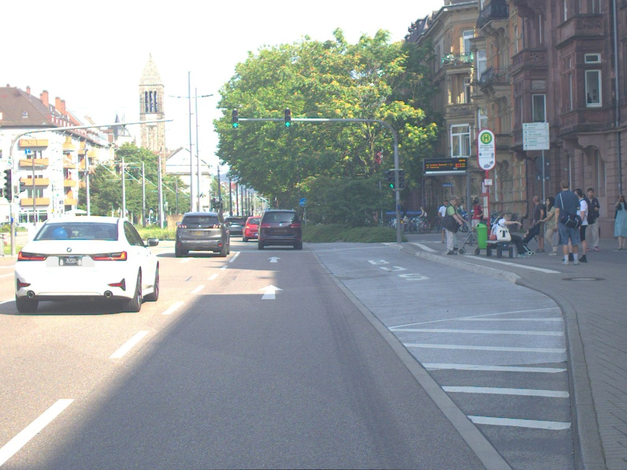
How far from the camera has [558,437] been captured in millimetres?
8917

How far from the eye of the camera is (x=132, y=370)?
1263 centimetres

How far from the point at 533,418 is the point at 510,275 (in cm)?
1738

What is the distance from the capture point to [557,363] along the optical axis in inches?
493

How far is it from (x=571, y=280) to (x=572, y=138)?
38.2 metres

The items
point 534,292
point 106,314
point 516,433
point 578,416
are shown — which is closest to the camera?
point 516,433

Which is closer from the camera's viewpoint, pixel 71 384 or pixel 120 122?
pixel 71 384

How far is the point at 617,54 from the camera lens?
51.9m

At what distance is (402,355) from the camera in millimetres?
13866

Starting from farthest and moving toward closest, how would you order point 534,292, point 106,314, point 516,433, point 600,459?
point 534,292
point 106,314
point 516,433
point 600,459

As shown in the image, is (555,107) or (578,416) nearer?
(578,416)

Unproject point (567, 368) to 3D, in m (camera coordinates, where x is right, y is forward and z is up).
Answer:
(2.33, 12.36, -1.22)

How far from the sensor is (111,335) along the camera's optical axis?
634 inches

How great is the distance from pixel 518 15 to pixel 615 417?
219ft

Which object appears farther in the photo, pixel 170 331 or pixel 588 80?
pixel 588 80

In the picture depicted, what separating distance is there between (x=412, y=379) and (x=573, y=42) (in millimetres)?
43846

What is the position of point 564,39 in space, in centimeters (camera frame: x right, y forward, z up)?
(1156, 6187, 895)

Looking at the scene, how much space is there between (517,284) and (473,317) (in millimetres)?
7197

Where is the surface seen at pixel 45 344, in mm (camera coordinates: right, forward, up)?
(-3001, 14997, -1215)

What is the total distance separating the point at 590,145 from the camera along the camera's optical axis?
2154 inches

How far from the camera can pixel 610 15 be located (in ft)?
170

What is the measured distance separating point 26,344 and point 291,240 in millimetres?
40464

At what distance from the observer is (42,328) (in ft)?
56.1
